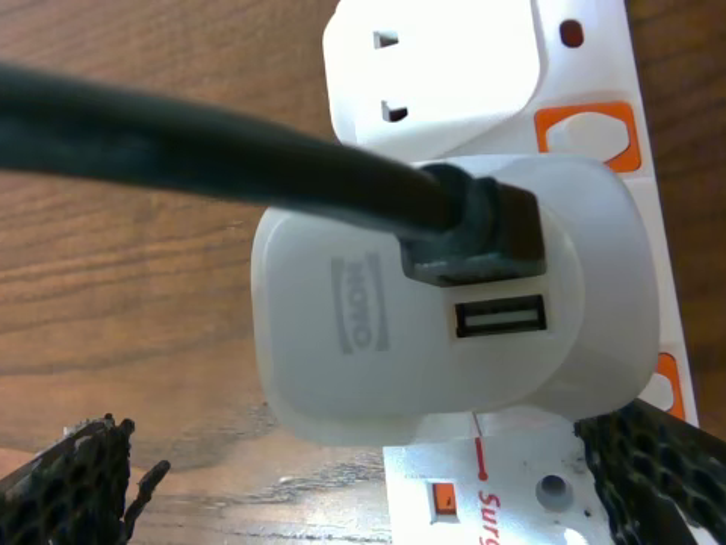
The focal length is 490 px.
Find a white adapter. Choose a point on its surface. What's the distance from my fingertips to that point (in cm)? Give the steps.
Where the fingertips would meet: pixel (337, 450), depth: about 9.5 cm
White adapter: pixel (395, 355), depth: about 7.8 cm
Ahead = object depth - fingertip depth = 7.8 - 9.5 = -1.7 cm
Right of the fingertips: about 0.9 cm
Down from the fingertips: about -2.1 cm
Straight-line distance = sqrt(ahead^2 + right^2 + down^2) = sqrt((-1.7)^2 + 0.9^2 + (-2.1)^2) = 2.8 cm
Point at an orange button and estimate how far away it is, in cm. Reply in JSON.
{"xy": [560, 112], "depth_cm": 10.5}
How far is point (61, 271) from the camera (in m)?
0.180
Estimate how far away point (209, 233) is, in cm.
16.0
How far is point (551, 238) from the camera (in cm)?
7.2
